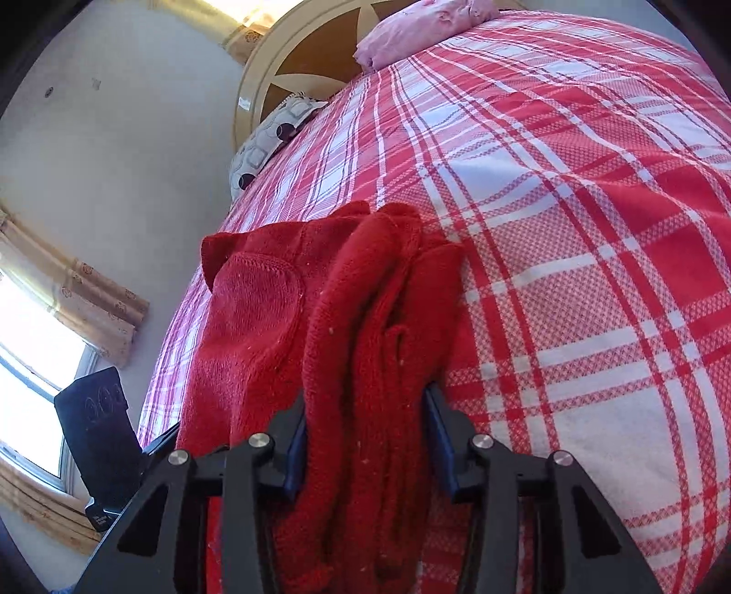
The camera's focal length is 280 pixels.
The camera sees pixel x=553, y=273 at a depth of 0.100 m.
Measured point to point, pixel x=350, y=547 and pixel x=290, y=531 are 0.024 m apart.
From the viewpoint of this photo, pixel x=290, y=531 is 0.069 m away.
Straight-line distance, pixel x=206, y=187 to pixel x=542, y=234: 2.169 m.
